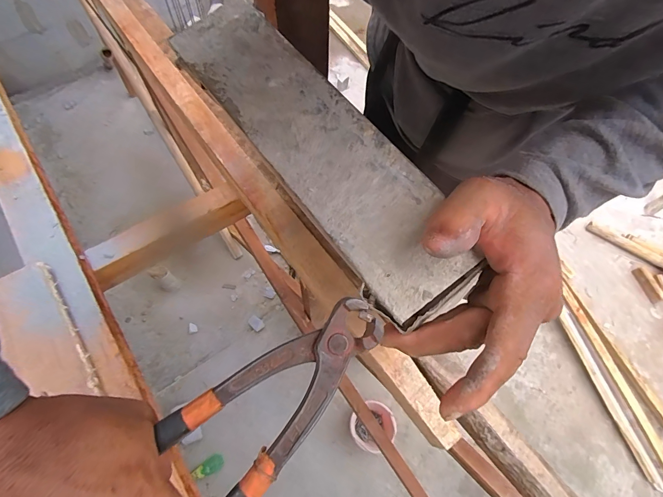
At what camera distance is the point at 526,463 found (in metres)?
0.408

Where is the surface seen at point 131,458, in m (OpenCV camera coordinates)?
(-0.086, 0.091, 0.151)

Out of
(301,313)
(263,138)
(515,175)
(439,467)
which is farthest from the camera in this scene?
(439,467)

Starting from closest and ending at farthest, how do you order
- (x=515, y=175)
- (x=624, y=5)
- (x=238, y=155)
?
(x=624, y=5), (x=515, y=175), (x=238, y=155)

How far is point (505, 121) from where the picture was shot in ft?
1.281

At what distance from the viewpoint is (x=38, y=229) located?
54.7 cm

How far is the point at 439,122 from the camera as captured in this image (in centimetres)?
41.2

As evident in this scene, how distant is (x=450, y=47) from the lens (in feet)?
0.739

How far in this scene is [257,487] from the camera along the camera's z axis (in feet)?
0.558

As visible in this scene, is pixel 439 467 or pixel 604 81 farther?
pixel 439 467

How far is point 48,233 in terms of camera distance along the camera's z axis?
54.7cm

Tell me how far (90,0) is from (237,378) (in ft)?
9.206

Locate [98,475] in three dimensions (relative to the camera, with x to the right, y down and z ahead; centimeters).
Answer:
(-9.5, 9.2, 14.2)

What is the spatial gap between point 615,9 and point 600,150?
0.084m

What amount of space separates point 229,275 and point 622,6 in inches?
103.63

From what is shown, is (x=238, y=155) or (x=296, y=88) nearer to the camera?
(x=296, y=88)

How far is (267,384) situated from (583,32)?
2.529 meters

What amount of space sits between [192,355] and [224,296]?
1.496ft

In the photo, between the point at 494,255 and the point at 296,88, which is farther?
the point at 296,88

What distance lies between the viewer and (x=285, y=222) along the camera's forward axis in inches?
21.50

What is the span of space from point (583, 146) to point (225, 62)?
0.265 meters

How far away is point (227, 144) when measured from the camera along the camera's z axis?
614mm

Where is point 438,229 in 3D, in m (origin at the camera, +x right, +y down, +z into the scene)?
(0.054, -0.010, 0.175)
